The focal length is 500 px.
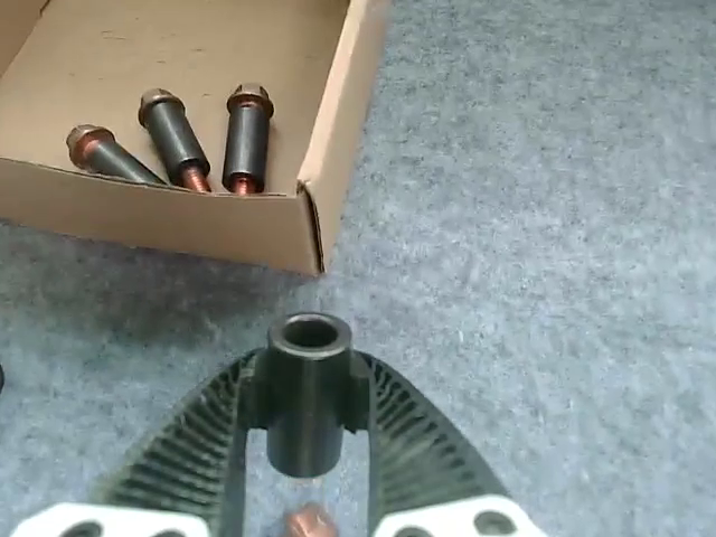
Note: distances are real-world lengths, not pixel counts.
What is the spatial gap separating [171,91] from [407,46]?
11.8cm

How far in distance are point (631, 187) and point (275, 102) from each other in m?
0.165

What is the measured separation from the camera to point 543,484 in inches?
6.78

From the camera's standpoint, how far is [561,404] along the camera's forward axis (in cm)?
18.3

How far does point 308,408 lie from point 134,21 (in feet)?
0.800

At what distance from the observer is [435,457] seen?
0.292ft

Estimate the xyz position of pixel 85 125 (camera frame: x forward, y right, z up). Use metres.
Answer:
(0.216, -0.119, 0.061)

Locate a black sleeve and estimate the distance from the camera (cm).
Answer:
[308,392], 10.9 cm

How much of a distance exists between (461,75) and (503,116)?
0.031 m

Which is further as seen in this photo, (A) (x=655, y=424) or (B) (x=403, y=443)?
(A) (x=655, y=424)

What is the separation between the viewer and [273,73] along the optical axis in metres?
0.247

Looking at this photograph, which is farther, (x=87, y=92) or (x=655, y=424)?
(x=87, y=92)

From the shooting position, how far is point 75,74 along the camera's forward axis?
0.246 metres

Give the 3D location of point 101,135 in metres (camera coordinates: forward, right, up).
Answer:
(0.215, -0.112, 0.056)

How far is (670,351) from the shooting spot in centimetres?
19.0

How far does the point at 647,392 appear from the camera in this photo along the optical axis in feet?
0.605

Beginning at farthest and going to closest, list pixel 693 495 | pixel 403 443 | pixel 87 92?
pixel 87 92 > pixel 693 495 > pixel 403 443

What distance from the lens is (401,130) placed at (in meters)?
0.233
